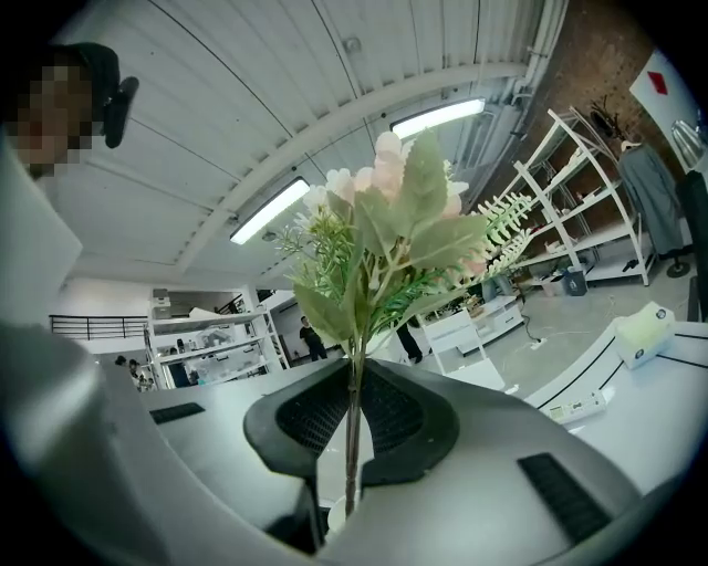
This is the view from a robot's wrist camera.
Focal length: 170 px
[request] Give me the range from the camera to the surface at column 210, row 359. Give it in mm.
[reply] approx. 1636 mm
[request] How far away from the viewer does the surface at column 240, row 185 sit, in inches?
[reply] approx. 57.4 in
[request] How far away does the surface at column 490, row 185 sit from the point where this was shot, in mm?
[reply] approx. 2939 mm
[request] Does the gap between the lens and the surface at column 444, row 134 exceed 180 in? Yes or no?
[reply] no
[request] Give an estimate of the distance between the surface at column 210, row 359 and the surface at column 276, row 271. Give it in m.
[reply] approx. 2.468 m
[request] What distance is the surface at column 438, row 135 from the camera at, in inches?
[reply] approx. 73.7 in
